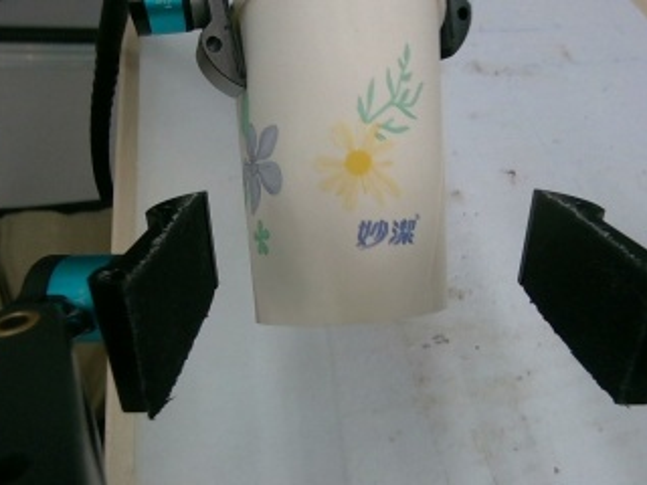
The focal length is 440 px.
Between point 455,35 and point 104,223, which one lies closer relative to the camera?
point 455,35

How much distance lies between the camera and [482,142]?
330mm

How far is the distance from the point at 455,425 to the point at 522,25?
384 millimetres

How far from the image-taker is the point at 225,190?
28.6 centimetres

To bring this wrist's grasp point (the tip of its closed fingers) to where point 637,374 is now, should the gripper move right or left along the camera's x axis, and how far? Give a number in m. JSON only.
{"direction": "right", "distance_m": 0.040}

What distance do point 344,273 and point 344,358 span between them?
0.151 metres

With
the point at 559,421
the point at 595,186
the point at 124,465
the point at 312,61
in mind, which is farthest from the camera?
the point at 595,186

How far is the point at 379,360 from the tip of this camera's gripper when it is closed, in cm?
13.6

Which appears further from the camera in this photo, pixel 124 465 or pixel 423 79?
pixel 124 465

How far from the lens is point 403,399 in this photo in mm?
225

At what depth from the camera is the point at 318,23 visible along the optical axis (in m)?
0.094

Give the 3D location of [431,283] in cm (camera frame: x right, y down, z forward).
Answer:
(2.5, 0.9, 10.0)

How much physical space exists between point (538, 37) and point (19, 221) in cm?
49.5

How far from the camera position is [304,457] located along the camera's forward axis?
20.8 centimetres

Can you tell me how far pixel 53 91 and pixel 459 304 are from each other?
1.268m

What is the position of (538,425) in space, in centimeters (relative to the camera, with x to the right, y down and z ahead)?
(11.1, 9.5, 22.3)

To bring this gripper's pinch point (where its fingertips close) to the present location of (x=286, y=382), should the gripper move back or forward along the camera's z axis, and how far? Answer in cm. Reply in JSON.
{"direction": "forward", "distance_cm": 11.3}

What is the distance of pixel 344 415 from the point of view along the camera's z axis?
0.718ft

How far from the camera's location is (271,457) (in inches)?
8.12

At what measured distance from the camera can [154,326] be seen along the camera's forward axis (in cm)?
7.0

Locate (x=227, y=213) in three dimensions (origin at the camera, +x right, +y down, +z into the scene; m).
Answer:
(-0.060, -0.018, 0.276)

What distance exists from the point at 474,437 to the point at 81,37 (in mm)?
1419

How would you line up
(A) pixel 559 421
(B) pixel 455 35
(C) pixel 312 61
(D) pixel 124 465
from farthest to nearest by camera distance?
(A) pixel 559 421, (D) pixel 124 465, (B) pixel 455 35, (C) pixel 312 61

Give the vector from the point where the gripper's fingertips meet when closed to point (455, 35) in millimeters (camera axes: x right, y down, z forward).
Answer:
(30, -72, 24)

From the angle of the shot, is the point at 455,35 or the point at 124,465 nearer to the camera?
the point at 455,35

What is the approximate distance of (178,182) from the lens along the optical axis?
28.6cm

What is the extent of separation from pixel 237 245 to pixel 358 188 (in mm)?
181
